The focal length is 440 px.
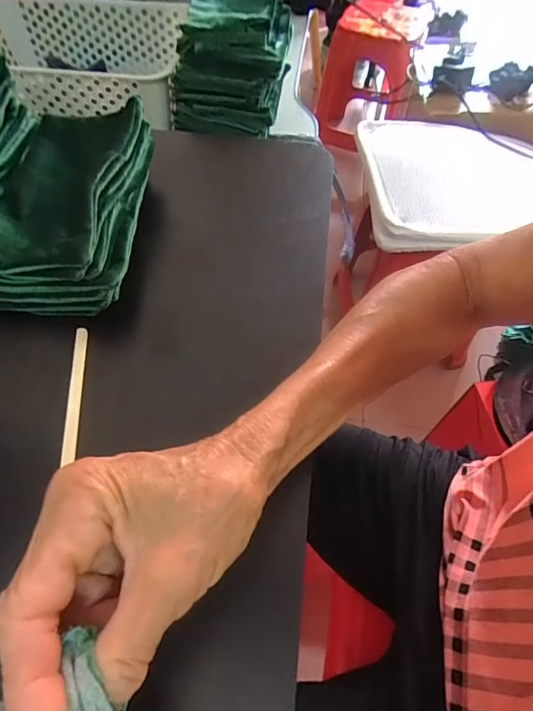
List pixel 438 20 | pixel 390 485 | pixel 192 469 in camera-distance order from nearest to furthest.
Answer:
pixel 192 469, pixel 390 485, pixel 438 20

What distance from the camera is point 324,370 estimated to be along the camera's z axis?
237mm

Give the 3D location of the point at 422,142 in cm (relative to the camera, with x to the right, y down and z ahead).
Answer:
(37.6, -51.2, 104.9)

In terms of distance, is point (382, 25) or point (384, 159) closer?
point (384, 159)

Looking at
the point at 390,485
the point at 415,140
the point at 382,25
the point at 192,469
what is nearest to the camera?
the point at 192,469

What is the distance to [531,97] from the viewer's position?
986 mm

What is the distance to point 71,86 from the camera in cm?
51.5

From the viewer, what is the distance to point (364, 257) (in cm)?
137.8

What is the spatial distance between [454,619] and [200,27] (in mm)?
601

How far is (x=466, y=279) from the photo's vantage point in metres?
0.296

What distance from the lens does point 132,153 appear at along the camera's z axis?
345mm

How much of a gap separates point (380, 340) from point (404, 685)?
27.9cm

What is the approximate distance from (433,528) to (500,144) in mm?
1044

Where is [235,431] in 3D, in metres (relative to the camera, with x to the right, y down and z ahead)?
(-0.014, 0.035, 0.201)

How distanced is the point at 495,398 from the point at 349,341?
60.9cm

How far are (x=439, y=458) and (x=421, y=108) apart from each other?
90.4 cm

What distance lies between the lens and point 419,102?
1.027 m

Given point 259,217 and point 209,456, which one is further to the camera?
point 259,217

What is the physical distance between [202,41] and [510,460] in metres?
0.516

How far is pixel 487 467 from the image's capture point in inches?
15.85

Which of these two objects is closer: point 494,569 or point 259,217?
point 494,569

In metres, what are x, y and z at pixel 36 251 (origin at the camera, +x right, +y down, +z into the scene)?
(-0.155, -0.070, 0.292)

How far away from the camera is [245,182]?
422mm
